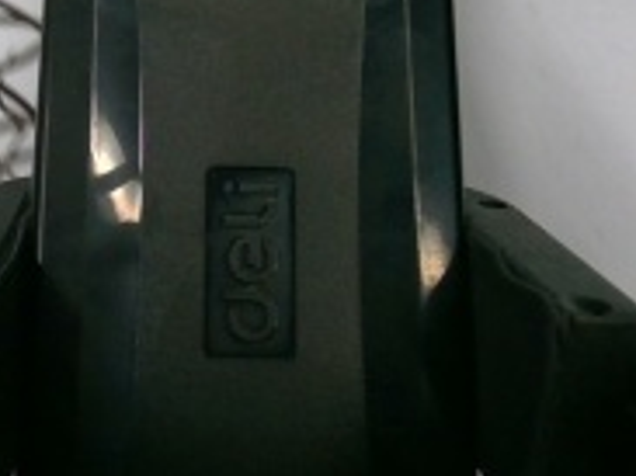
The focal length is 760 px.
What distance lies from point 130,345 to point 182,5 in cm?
3.5

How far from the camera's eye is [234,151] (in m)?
0.075

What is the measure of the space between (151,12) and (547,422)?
0.052 m

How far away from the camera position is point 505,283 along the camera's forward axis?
73mm

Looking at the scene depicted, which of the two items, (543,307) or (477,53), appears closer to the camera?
(543,307)

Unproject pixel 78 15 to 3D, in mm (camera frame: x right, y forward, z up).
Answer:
(-24, 73, 23)

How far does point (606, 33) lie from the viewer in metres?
0.137

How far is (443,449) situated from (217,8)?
0.048m

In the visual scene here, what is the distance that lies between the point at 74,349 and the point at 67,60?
29mm

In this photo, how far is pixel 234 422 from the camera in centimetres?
7.1

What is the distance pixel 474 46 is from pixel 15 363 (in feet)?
0.310

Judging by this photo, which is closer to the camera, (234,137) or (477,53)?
(234,137)

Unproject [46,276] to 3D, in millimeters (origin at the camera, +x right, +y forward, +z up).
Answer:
(-26, 70, -4)

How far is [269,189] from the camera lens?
75 mm

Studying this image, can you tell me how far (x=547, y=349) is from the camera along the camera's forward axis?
0.068 m

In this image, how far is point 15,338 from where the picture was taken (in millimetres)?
66

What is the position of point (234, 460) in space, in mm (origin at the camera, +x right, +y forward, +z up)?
(-8, 70, -20)

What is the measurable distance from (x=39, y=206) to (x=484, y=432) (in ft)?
0.155

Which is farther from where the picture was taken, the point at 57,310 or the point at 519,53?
the point at 519,53

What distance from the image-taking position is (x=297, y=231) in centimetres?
7.4

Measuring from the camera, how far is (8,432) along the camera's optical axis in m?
0.066
